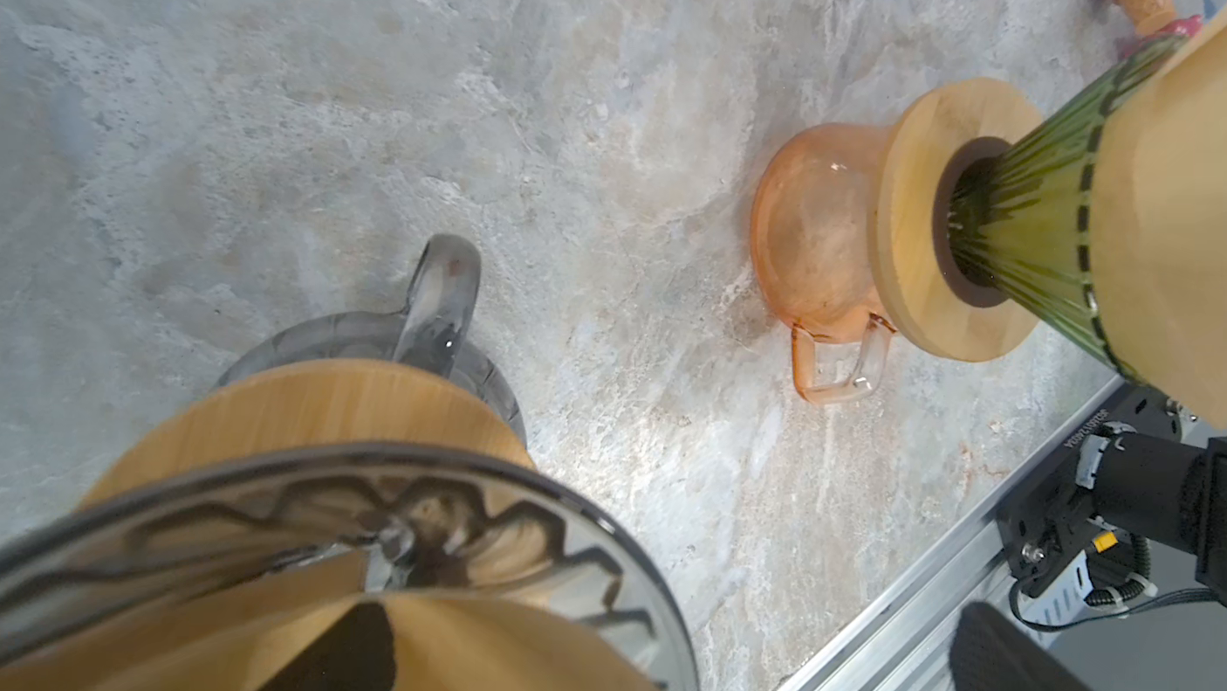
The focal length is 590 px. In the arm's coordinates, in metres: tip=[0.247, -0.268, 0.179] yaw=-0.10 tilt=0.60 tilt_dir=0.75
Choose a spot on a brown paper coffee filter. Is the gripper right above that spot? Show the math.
Brown paper coffee filter: at (1166, 309)
Going straight down, the gripper lands at: (669, 629)
Offset right in the image ≈ 0.131 m
Offset up in the image ≈ 0.046 m
Image right, in the arm's axes = (cos(yaw), sin(yaw)) = (cos(-0.10), sin(-0.10)) = (0.995, -0.100)
Image up, in the arm's axes = (-sin(yaw), cos(yaw)) = (0.100, 0.995)
Move = offset right * image right + offset up * image up = 0.131 * (0.995, -0.100) + 0.046 * (0.100, 0.995) = (0.135, 0.033) m
Goal = tip + move = (0.247, -0.268) + (0.135, 0.033) = (0.382, -0.235) m
Length of the move = sqrt(0.135^2 + 0.033^2) = 0.139 m
Lined up (within 0.02 m)? 0.139 >= 0.02, so no
